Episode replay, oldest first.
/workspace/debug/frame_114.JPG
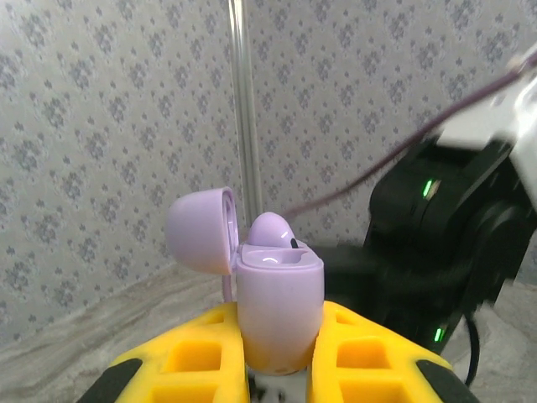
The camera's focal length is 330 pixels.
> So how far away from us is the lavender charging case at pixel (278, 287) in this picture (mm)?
67 millimetres
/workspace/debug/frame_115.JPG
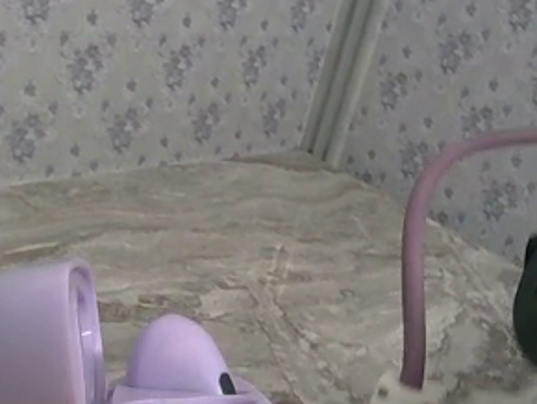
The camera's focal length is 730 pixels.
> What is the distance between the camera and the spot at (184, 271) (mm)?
589 millimetres
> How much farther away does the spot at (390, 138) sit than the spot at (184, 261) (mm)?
339 millimetres
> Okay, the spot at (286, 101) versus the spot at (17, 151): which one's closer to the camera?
the spot at (17, 151)
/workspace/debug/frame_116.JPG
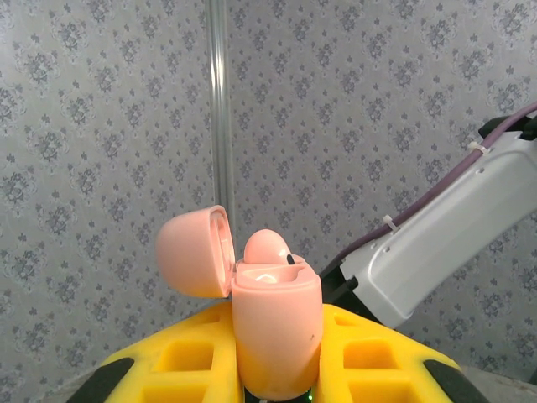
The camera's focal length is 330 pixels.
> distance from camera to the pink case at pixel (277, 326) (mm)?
66 millimetres
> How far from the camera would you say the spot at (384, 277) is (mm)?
259 millimetres
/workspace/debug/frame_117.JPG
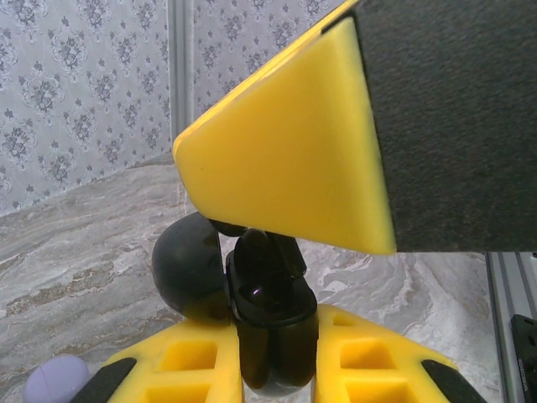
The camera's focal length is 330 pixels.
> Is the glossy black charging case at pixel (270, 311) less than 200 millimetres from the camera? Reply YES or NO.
YES
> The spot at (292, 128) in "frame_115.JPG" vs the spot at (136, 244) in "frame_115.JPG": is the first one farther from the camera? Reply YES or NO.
YES
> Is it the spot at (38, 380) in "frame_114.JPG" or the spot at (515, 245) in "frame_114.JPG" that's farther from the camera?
the spot at (38, 380) in "frame_114.JPG"
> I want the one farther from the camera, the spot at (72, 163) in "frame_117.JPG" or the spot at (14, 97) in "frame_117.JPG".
the spot at (72, 163) in "frame_117.JPG"
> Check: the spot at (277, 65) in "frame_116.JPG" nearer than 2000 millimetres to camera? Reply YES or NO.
YES
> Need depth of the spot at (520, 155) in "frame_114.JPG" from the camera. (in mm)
174 millimetres
